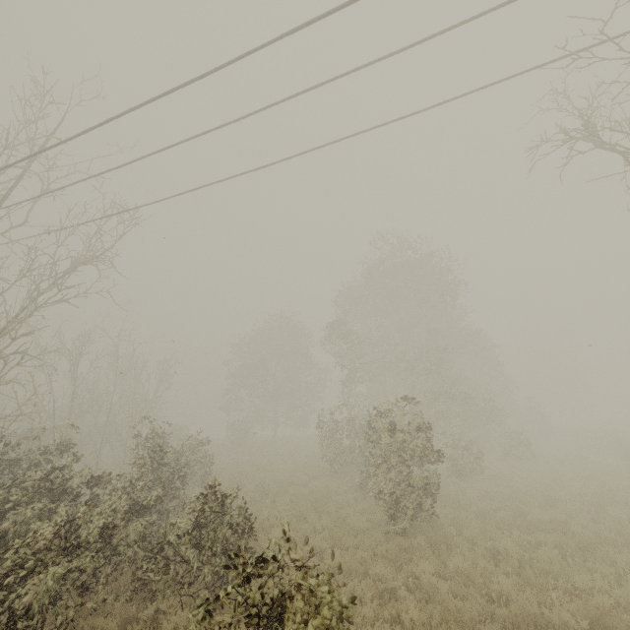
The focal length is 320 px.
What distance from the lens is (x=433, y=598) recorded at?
6.78m

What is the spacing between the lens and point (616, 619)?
5.44 meters

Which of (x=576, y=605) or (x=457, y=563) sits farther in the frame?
(x=457, y=563)

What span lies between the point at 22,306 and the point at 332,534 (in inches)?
522

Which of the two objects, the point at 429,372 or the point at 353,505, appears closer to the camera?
the point at 353,505

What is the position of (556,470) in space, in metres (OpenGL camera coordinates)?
(13.99, -8.97, -18.23)

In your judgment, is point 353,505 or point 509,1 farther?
point 353,505

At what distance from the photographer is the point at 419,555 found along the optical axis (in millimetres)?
8727

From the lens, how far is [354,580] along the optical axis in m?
6.61

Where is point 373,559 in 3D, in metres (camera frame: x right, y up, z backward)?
(1.53, -6.39, -8.23)

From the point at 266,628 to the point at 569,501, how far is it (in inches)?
572

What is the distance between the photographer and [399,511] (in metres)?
10.2

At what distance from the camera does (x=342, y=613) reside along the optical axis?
3652 millimetres

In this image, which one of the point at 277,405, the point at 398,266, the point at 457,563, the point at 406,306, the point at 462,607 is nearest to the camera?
the point at 462,607

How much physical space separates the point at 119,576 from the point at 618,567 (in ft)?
38.0

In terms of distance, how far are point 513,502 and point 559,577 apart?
5.65 metres

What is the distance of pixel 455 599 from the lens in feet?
20.7

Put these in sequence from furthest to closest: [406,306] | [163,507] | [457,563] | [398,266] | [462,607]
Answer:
[398,266] > [406,306] > [163,507] > [457,563] > [462,607]

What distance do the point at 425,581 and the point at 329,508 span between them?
5.93m

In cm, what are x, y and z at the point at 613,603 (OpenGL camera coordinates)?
(588, -569, -620)

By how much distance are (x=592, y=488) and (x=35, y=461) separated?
21863mm
